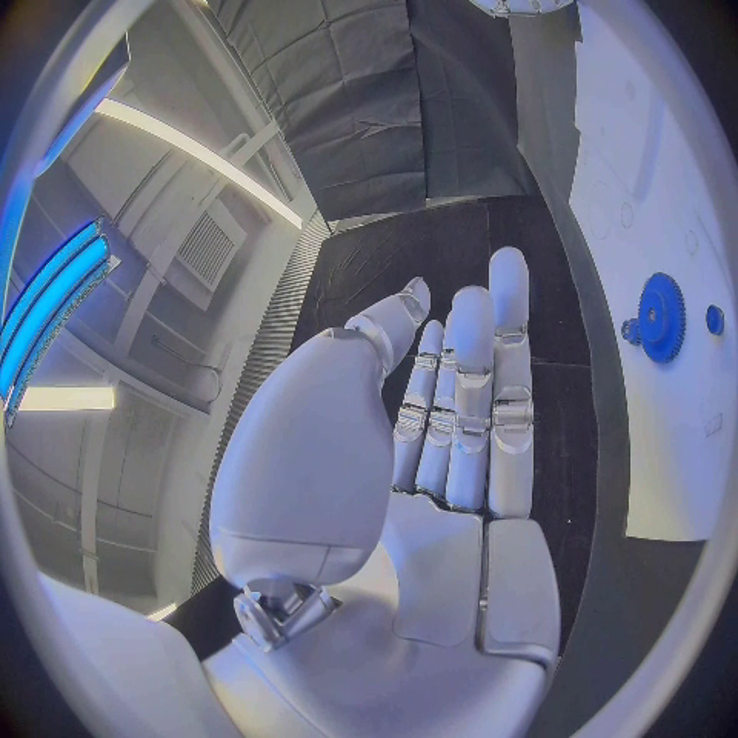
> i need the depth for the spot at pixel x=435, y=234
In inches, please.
About 38.2 inches.
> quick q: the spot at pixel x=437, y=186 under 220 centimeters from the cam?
yes
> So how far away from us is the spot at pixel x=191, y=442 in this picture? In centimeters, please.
Maybe 115.9 centimeters.
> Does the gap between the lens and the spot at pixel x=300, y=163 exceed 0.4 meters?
yes
